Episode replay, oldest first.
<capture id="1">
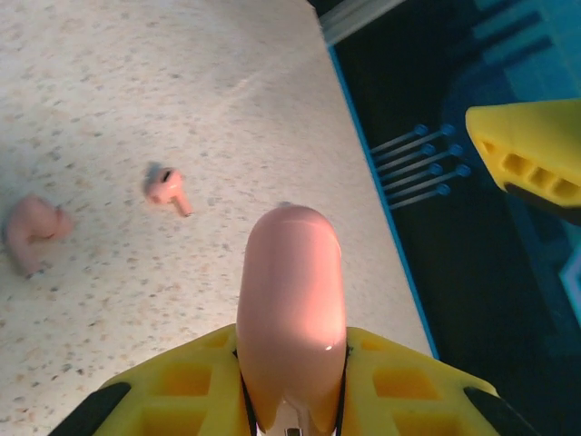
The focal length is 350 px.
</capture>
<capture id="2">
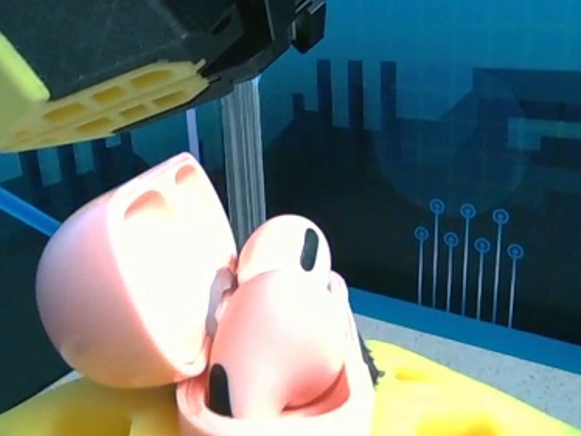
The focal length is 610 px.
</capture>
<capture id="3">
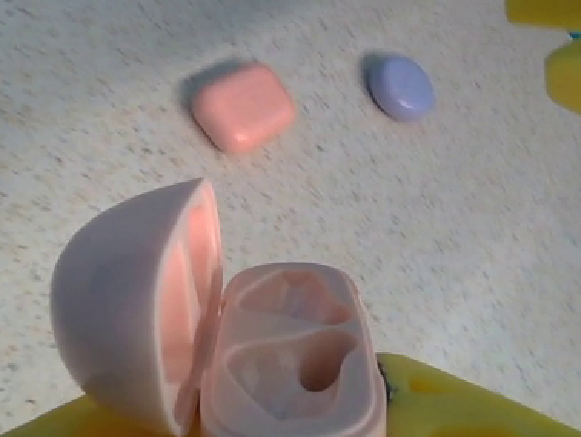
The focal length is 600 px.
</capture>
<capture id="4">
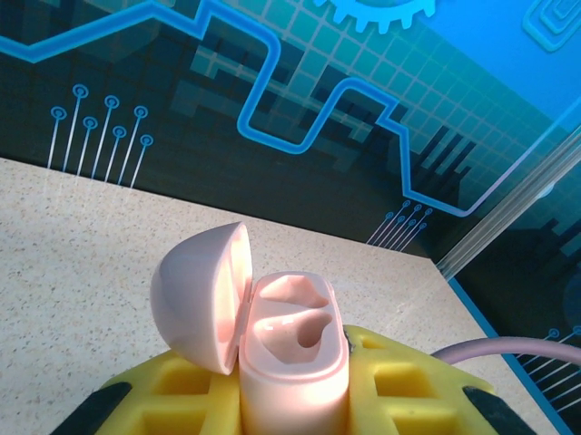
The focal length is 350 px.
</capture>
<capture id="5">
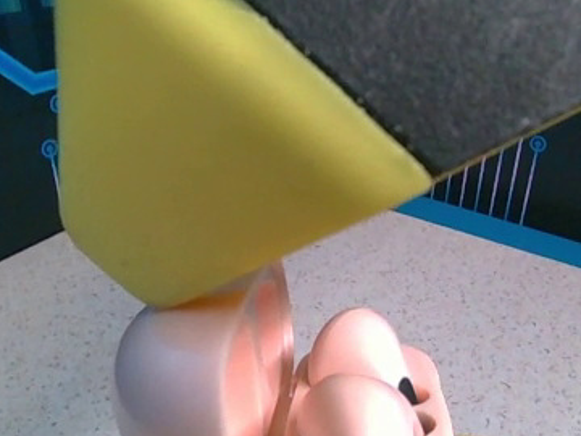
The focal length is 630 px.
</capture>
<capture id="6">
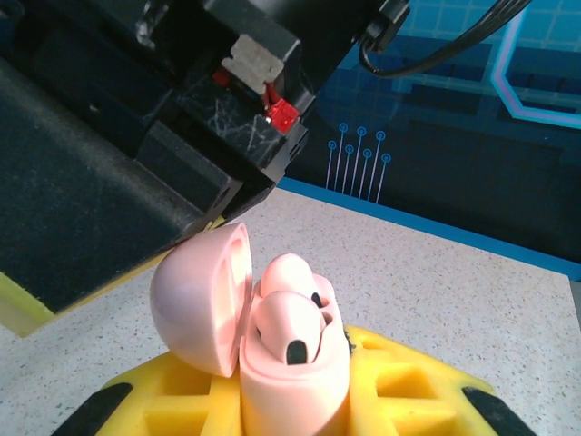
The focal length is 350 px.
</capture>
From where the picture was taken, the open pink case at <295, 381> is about 2 in away.
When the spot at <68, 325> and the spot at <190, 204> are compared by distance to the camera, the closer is the spot at <190, 204>.
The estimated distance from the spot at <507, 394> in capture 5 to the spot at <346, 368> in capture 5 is 16 in.
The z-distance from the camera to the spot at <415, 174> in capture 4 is 28 in.
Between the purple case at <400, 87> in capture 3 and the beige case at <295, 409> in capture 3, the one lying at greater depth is the purple case.
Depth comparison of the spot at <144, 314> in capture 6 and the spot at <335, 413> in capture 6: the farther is the spot at <144, 314> in capture 6.
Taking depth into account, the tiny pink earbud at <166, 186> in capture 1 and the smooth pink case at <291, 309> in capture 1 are 6 in apart.
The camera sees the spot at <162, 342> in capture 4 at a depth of 15 in.
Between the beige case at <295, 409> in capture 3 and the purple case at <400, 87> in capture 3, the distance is 14 in.
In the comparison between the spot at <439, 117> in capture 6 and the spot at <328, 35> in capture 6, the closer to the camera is the spot at <328, 35> in capture 6.
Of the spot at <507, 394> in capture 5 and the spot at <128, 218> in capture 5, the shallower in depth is the spot at <128, 218> in capture 5.
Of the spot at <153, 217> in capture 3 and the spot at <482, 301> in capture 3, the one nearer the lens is the spot at <153, 217> in capture 3.
